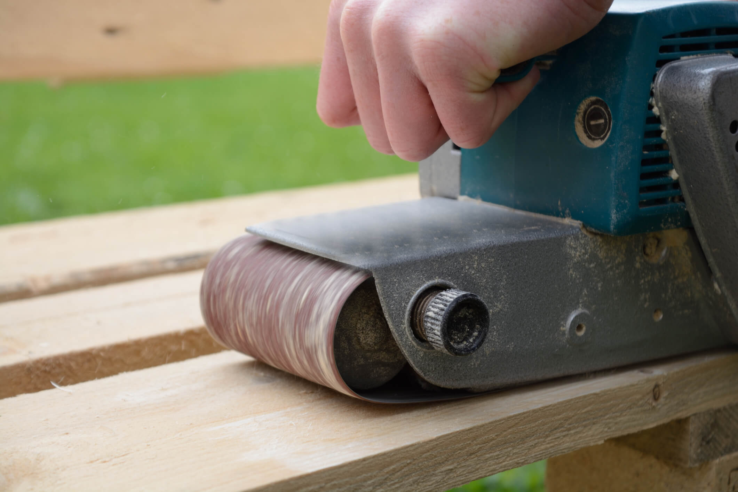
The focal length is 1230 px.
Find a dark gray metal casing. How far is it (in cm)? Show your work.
Position in the image: (524, 286)
Opposite edges: (251, 231), (727, 319)
Apparent span = sqrt((727 - 251)^2 + (319 - 231)^2) = 484 px
Physical span: about 19.3 cm
Distance from the camera = focal length * physical span / apparent span = 1230 * 19.3 / 484 = 49.0 cm
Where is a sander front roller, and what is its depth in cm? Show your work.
Position in the image: (300, 315)
Opposite edges: (206, 269), (403, 365)
Apparent span = sqrt((403 - 206)^2 + (365 - 269)^2) = 219 px
Physical span: about 8.4 cm
Distance from the camera = focal length * physical span / apparent span = 1230 * 8.4 / 219 = 47.2 cm
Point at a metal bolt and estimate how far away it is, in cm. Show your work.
Position in the image: (451, 321)
Opposite edges: (413, 310), (487, 330)
Apparent span = sqrt((487 - 413)^2 + (330 - 310)^2) = 77 px
Physical span: about 2.8 cm
Distance from the camera = focal length * physical span / apparent span = 1230 * 2.8 / 77 = 44.7 cm
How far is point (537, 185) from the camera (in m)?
0.515
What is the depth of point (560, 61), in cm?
49.8
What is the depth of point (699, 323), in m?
0.526
